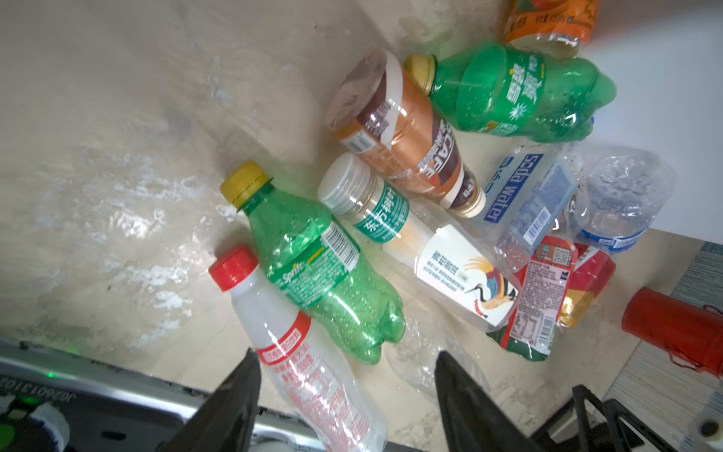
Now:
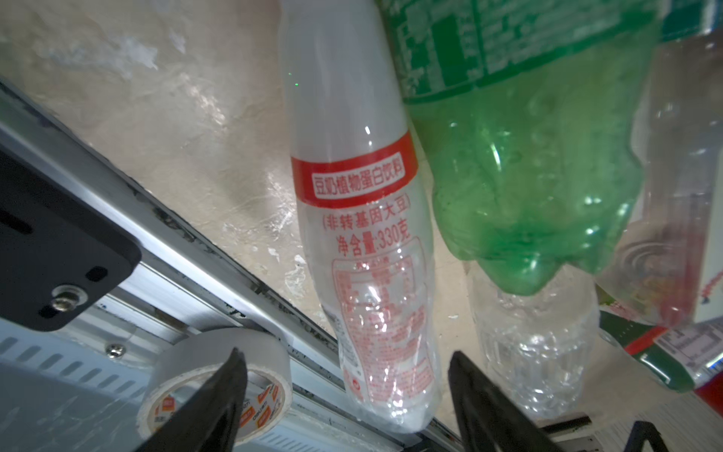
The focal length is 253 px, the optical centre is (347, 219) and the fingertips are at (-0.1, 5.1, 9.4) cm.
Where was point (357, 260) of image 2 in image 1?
[294, 382]
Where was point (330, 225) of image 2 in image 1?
[276, 372]
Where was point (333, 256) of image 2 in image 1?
[283, 384]
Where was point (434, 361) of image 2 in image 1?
[367, 412]
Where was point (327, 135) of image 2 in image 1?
[262, 337]
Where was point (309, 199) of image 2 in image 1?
[265, 363]
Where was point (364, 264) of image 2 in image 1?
[297, 382]
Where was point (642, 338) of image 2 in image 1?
[504, 336]
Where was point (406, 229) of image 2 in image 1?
[311, 358]
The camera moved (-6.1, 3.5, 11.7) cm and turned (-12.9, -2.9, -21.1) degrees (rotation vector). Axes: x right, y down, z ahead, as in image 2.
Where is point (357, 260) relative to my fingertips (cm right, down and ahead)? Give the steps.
Match in image 1: (294, 382)
Lens distortion: small
With the camera's turn undone = (294, 382) rotated by (12.9, 2.9, 21.1) degrees = (272, 287)
Disparity in x = 272 - 357 = -85 px
Pixels from centre = 272 - 347 = -75 px
Depth = (focal length · move right - pixels from centre · move ahead) / disparity = (253 · (-6.1) - (-75) · 11.7) / (-85) = (-1543.3 - (-877.5)) / (-85) = -665.8 / (-85) = 7.8 cm
Right of the camera = (x - centre x) · depth / focal length = (357 - 347) · 7.8 / 253 = 0.3 cm
Down from the camera = (y - centre y) · depth / focal length = (260 - 219) · 7.8 / 253 = 1.3 cm
Offset = (right, down, depth) - fingertips = (0.3, 1.3, 7.8) - (-0.1, 5.1, 9.4) = (0.4, -3.8, -1.6) cm
Between the fingers? no
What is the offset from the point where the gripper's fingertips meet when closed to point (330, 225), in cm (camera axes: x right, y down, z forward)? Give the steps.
Match in image 1: (276, 372)
Lens distortion: small, but non-square pixels can throw off triangulation
Depth ≈ 8.3 cm
Right of the camera = (x - centre x) · depth / focal length = (330 - 347) · 8.3 / 253 = -0.6 cm
Down from the camera = (y - centre y) · depth / focal length = (225 - 219) · 8.3 / 253 = 0.2 cm
Offset = (right, down, depth) - fingertips = (-0.6, 0.2, 8.3) - (-0.1, 5.1, 9.4) = (-0.5, -4.9, -1.1) cm
Between the fingers? no
